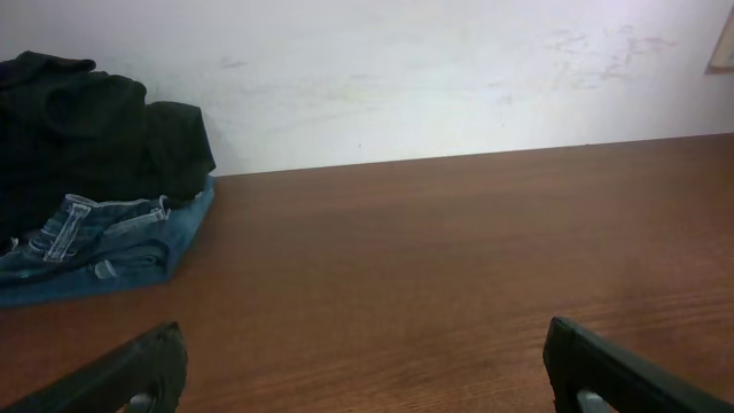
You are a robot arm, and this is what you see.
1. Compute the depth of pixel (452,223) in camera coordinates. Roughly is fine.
483mm.
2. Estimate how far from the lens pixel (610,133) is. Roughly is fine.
737mm.
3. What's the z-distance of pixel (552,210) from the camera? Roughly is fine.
510mm.
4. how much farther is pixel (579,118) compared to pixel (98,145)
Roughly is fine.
367mm.
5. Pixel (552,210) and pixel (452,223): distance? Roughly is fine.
148mm.
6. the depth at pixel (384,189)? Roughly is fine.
563mm.
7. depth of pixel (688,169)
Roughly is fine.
638mm.
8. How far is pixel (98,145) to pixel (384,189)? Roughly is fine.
355mm.
